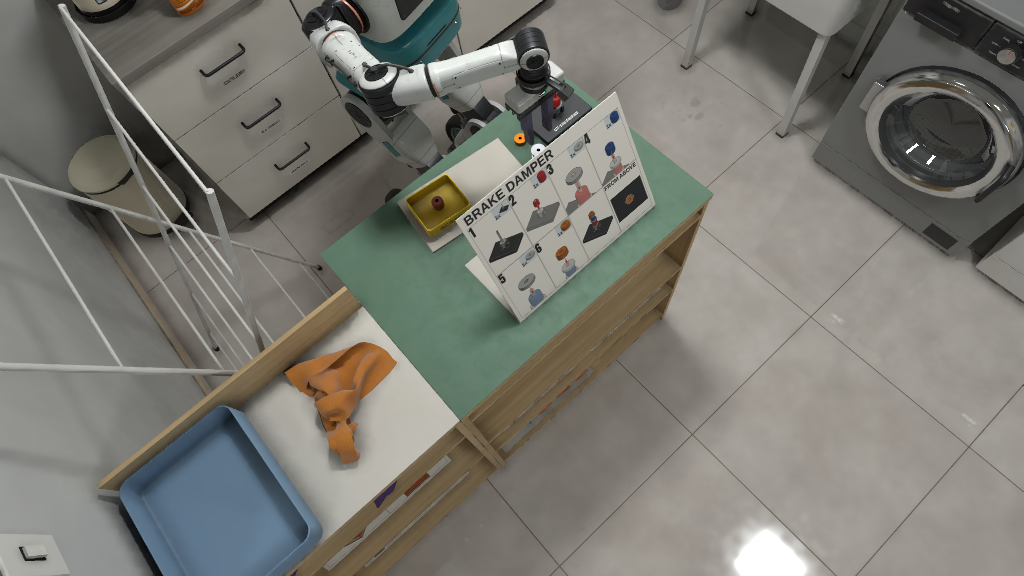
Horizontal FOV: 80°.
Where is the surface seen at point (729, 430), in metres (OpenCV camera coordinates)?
(0.716, 0.469, 2.016)

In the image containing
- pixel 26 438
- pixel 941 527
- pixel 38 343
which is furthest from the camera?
pixel 941 527

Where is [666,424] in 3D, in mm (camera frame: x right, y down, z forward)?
(515, 455, 2043)

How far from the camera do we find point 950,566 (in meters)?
1.808

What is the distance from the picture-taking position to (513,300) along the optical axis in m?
1.298

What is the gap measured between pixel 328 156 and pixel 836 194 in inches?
77.70

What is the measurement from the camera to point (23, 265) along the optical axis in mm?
1677

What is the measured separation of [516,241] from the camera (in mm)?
1241

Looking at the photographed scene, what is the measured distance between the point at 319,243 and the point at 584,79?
131.1 centimetres

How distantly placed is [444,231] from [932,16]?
1.432 metres

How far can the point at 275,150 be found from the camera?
225.1 cm

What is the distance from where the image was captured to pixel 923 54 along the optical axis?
68.84 inches

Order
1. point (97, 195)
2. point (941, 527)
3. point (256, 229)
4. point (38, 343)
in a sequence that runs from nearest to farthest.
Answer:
point (38, 343)
point (941, 527)
point (97, 195)
point (256, 229)

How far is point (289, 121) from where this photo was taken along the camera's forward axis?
2203 mm

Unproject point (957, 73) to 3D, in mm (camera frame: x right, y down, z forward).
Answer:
(1235, -594, 1698)

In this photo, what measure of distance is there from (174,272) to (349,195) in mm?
758

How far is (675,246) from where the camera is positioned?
1711 mm

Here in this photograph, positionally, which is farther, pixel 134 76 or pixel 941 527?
pixel 941 527

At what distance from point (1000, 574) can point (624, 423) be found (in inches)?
45.17

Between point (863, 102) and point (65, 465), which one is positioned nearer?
point (65, 465)

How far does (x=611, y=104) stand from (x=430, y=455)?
85.9 cm

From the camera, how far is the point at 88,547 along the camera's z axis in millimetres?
1071

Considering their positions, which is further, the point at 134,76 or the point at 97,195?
the point at 97,195
